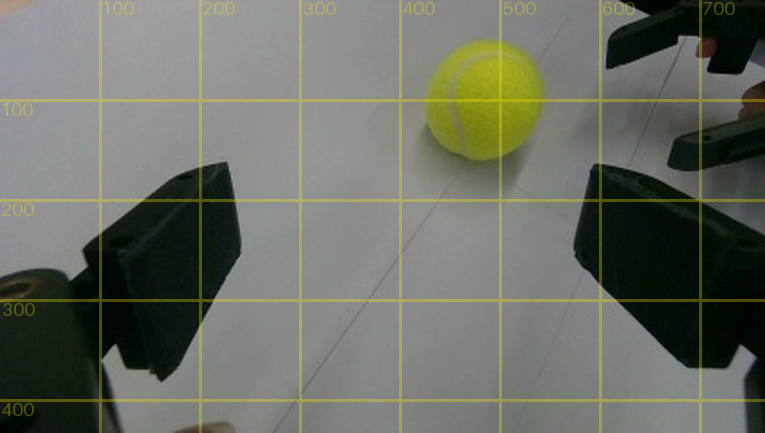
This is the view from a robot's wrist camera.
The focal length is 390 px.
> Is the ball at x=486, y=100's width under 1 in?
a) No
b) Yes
a) No
